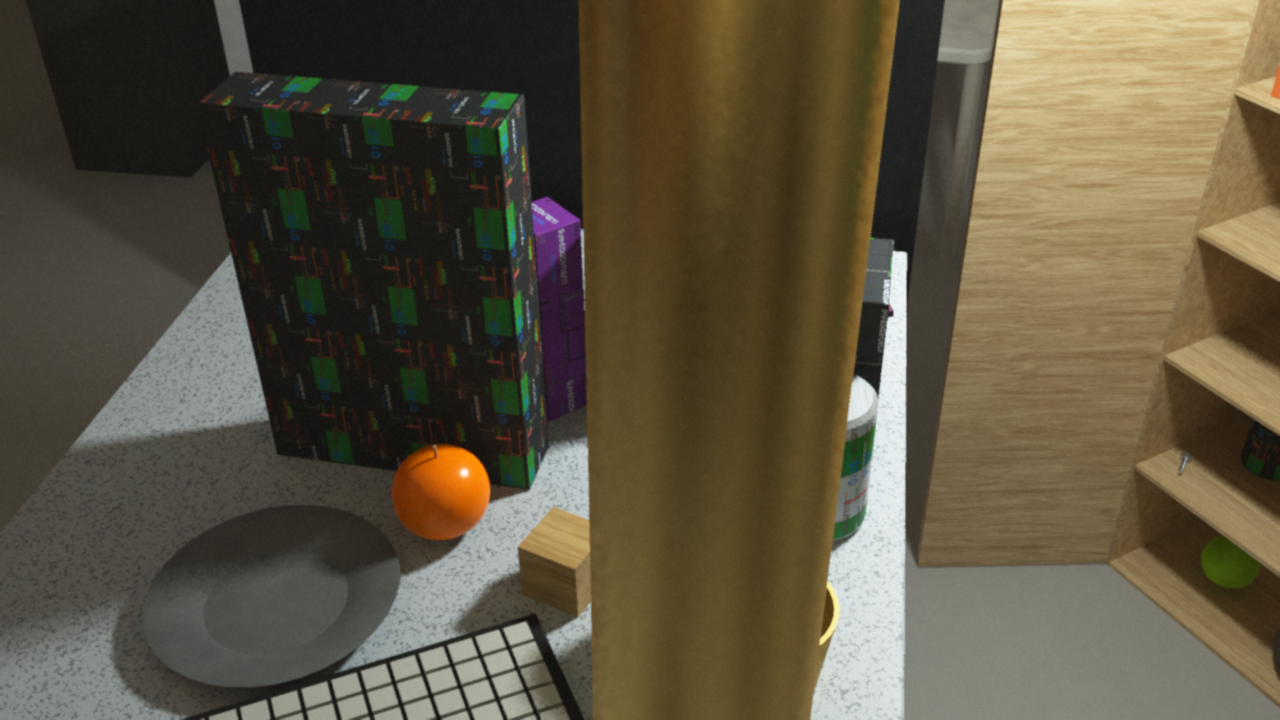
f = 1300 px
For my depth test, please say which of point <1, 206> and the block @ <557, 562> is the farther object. Point <1, 206>.
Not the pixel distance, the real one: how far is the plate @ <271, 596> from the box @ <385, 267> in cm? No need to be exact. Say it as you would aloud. Twenty-four centimetres.
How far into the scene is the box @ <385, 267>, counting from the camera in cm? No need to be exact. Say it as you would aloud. Ninety-one centimetres.
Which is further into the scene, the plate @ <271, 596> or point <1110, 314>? Point <1110, 314>.
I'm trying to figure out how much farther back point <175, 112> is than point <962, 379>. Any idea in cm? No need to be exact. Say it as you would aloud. One hundred eighteen centimetres.
